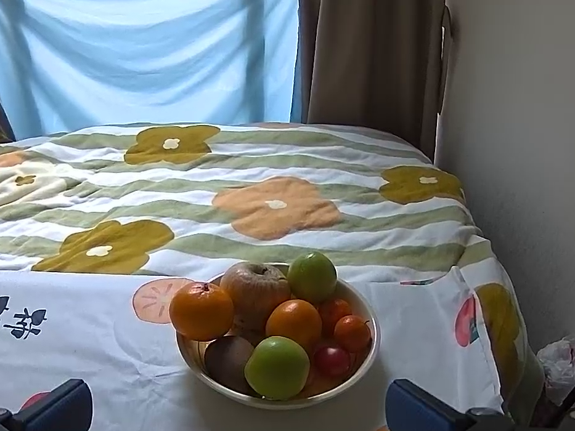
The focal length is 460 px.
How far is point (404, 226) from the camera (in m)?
0.96
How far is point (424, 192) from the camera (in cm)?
106.2
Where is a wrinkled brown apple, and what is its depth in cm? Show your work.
Position in the image: (257, 287)
Edges: (223, 276), (272, 310)
Size in pixels = sqrt((272 - 223)^2 + (310 - 276)^2) = 60 px
True size: about 6.1 cm
Distance = focal length * true size / size in pixels = 460 * 6.1 / 60 = 46.8 cm
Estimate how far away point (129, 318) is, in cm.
51.0
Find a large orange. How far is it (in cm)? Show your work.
Position in the image: (295, 320)
Edges: (272, 313), (321, 330)
Size in pixels = sqrt((321 - 272)^2 + (330 - 313)^2) = 52 px
True size: about 4.9 cm
Distance = focal length * true size / size in pixels = 460 * 4.9 / 52 = 43.3 cm
